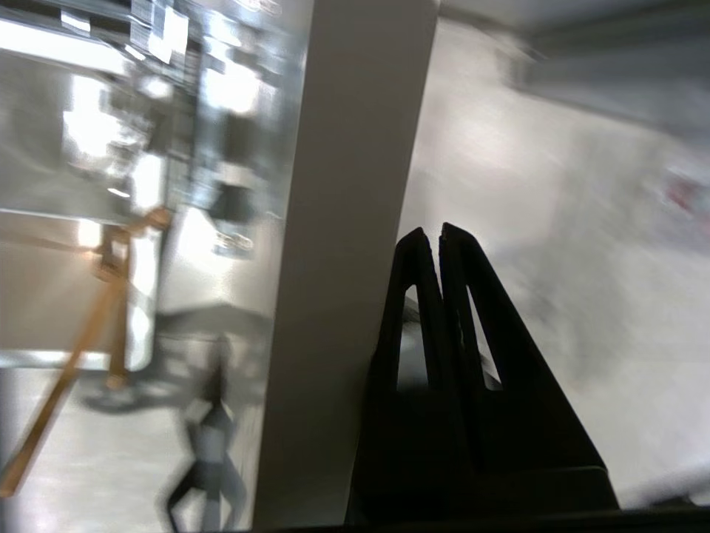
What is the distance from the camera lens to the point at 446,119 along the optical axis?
34.96 inches

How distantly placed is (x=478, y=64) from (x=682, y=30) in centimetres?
39.8

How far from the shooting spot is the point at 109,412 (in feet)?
2.742

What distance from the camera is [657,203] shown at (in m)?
1.015

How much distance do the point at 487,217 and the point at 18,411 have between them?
882mm

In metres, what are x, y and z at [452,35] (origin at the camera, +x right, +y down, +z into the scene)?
(0.172, -0.410, 0.843)

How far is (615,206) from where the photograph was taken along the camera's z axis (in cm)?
101.1

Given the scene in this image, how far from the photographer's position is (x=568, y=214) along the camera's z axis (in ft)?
3.288

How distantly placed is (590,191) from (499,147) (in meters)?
0.242

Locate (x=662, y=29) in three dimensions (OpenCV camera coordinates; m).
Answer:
(0.363, -0.280, 0.536)

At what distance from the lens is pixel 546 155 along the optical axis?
3.127 ft

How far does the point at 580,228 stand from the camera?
1016 millimetres

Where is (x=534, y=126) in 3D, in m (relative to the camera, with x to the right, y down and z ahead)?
(0.355, -0.279, 0.927)

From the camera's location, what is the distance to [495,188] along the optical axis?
3.131 feet

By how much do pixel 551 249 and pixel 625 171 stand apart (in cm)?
23.4

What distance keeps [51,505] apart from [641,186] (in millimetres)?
1299

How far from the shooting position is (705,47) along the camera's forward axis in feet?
1.582
